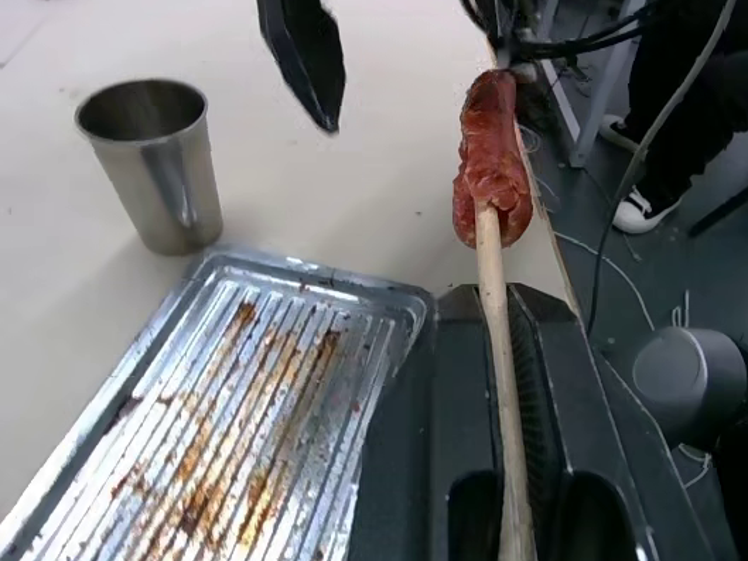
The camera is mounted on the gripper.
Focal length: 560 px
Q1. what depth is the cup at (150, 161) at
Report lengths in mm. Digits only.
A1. 298

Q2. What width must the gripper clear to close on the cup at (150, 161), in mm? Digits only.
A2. 60

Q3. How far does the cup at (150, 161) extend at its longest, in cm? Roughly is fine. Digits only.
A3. 11

